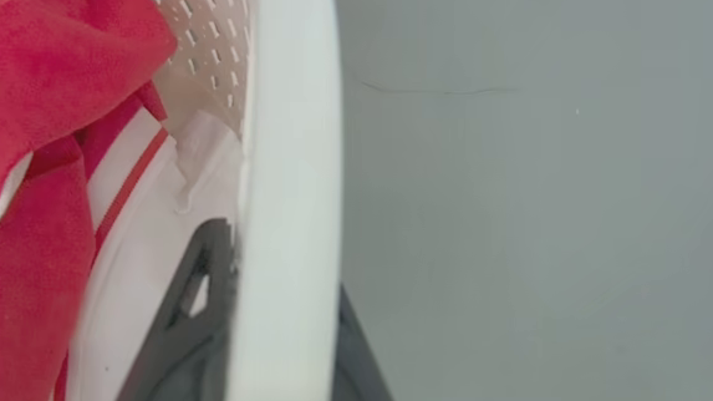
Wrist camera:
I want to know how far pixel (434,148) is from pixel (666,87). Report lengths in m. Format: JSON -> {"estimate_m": 0.091}
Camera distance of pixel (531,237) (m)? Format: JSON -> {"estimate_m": 0.240}
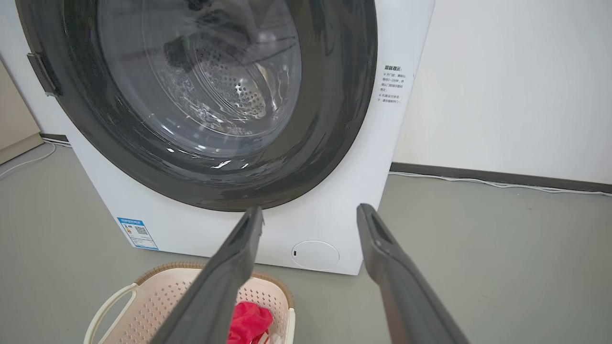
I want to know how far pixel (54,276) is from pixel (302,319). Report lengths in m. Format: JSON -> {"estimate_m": 0.672}
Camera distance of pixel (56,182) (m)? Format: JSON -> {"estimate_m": 0.939}
